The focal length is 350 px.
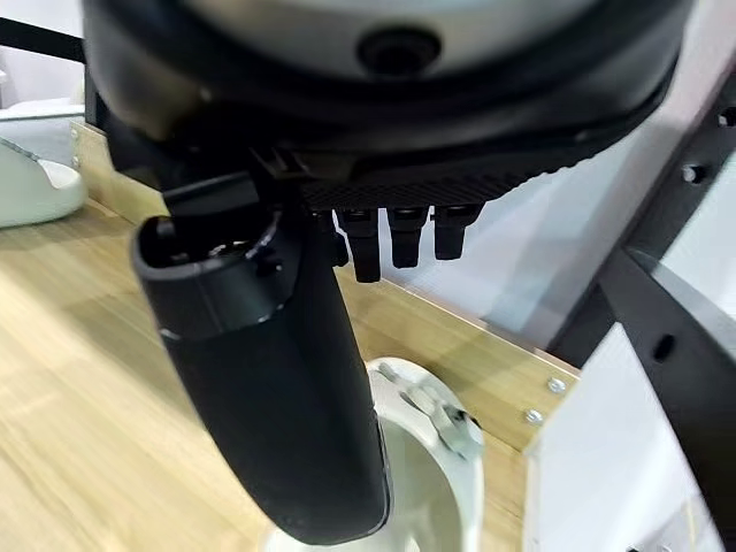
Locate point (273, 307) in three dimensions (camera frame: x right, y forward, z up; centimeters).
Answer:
(-1.6, 5.8, -0.4)

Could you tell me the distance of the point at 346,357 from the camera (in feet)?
0.238

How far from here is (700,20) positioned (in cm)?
17.9

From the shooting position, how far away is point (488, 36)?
41mm

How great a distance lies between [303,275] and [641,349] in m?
0.087

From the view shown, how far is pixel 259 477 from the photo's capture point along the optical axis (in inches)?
2.86

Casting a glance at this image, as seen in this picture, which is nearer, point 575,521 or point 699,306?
point 699,306

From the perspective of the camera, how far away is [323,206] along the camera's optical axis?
0.234ft

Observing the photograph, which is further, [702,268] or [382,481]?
[702,268]

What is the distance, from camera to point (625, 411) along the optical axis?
0.786 feet

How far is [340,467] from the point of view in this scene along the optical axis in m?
0.076

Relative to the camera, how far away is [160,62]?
0.146 ft

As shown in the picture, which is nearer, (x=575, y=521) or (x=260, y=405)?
(x=260, y=405)

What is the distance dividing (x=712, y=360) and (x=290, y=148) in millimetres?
83

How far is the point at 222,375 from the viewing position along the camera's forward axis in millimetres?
60

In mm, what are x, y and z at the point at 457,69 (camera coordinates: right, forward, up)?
(11, 44, 27)

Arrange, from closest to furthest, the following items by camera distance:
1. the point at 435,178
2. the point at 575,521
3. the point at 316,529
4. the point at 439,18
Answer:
the point at 439,18 < the point at 435,178 < the point at 316,529 < the point at 575,521

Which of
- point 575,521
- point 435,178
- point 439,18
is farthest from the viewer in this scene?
point 575,521

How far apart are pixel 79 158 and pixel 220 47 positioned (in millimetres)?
632

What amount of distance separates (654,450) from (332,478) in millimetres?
265

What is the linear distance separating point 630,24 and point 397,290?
251 millimetres

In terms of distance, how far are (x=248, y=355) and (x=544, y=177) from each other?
9.74 inches

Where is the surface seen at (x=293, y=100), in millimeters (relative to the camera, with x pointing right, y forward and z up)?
(-10, 46, 25)
